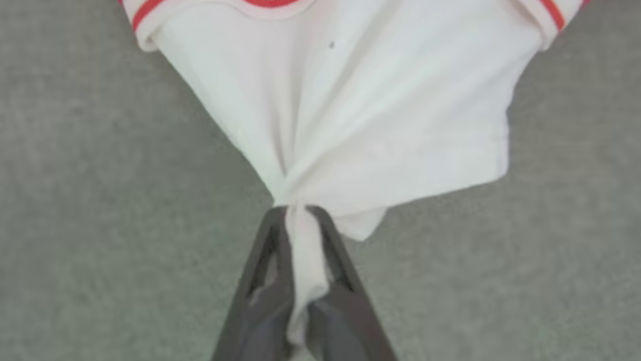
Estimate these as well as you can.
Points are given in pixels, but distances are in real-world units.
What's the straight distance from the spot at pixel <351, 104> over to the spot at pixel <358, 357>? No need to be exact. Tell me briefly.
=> Looks like 0.08 m.
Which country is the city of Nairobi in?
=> Nairobi is in Kenya.
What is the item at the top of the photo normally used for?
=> Wearing on the upper body
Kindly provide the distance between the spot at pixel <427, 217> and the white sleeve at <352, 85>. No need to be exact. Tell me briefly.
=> Straight line: 0.07 m.
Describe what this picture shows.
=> A dark gripper is pinching a white garment with red trim that lies on a grey-green surface.
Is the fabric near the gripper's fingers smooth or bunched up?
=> Bunched up
